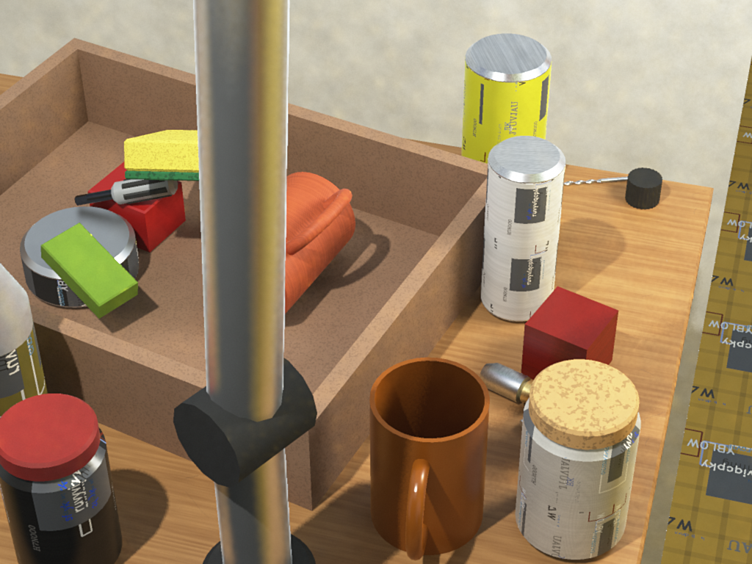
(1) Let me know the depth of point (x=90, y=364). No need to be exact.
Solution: 40 inches
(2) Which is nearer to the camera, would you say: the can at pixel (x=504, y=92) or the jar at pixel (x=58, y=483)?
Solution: the jar
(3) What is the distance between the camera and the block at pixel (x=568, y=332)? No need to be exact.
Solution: 41 inches
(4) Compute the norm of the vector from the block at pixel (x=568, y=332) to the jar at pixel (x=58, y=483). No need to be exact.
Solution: 14 inches
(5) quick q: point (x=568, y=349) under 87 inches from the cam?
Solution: yes
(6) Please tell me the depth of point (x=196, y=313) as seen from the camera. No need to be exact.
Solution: 45 inches
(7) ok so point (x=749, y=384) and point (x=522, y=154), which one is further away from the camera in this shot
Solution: point (x=749, y=384)
